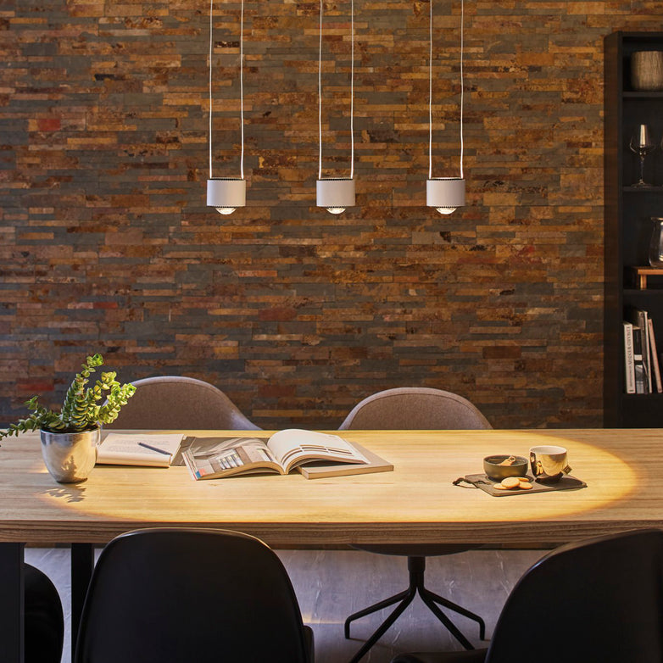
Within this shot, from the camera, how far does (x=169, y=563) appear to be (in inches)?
64.7

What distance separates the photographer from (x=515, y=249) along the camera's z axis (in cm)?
392

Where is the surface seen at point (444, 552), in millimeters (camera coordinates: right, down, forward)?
(359, 701, 2723)

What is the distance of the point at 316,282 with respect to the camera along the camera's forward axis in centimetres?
393

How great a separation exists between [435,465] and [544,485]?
1.08ft

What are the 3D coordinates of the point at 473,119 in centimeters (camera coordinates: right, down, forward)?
(64, -96, 386)

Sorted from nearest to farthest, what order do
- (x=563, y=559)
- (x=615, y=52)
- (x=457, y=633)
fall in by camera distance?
(x=563, y=559) < (x=457, y=633) < (x=615, y=52)

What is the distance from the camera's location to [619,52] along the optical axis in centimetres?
369

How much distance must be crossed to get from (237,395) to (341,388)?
482mm

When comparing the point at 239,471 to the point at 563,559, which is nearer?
the point at 563,559

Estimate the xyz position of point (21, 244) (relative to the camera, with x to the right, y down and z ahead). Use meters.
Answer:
(-1.42, -0.40, 3.95)

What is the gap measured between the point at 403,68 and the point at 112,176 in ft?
4.61

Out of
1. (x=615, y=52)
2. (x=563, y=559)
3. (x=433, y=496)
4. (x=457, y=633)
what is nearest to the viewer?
(x=563, y=559)

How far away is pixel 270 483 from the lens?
2.20m

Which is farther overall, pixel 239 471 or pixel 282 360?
pixel 282 360

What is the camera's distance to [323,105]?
12.7 ft

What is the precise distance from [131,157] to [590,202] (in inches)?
82.4

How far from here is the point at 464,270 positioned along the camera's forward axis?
12.9 ft

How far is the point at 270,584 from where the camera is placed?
1663mm

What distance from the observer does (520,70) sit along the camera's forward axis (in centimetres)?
385

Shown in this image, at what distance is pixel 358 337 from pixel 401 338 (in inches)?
7.8

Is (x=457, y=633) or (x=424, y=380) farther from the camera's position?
(x=424, y=380)

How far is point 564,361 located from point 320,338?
1.13 m
